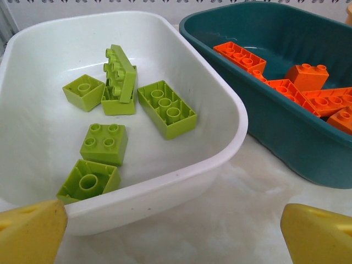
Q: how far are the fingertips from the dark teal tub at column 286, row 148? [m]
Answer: 0.12
